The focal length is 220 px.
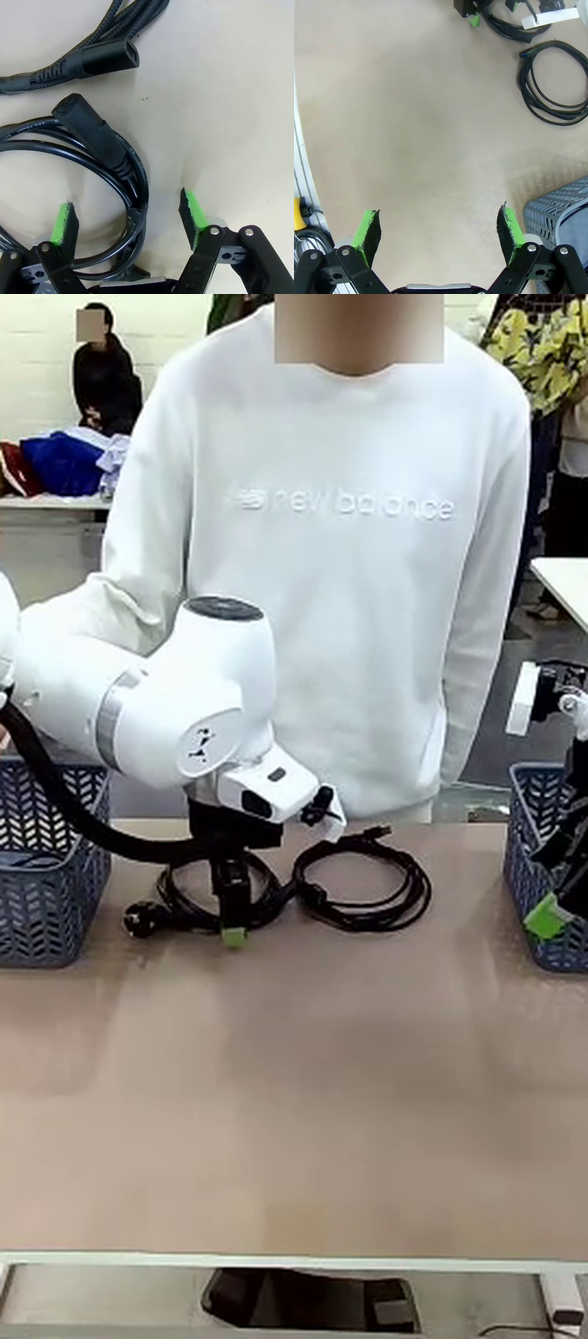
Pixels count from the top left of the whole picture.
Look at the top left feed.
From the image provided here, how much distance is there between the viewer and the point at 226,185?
0.159m

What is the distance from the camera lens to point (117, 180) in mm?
137

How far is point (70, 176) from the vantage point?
150 millimetres

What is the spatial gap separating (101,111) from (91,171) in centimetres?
4.4

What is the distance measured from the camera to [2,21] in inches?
4.10

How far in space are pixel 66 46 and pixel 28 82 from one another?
31 mm

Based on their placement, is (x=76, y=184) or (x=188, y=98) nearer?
(x=188, y=98)

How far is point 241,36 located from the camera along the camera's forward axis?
11.7 cm

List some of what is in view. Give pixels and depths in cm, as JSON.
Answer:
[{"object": "chunky plug", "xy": [91, 129], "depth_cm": 10.7}]

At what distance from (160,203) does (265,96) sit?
0.107m

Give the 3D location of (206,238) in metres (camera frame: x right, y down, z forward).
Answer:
(0.029, 0.043, 0.097)

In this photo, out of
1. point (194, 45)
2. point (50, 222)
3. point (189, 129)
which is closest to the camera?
point (194, 45)

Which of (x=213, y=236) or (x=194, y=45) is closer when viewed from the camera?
(x=213, y=236)

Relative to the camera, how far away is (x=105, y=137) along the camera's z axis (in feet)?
0.373

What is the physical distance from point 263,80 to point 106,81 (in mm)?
101

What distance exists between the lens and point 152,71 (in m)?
0.125

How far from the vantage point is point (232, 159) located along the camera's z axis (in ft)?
0.493

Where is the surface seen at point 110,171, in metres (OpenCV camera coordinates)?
(-0.022, 0.015, 0.135)
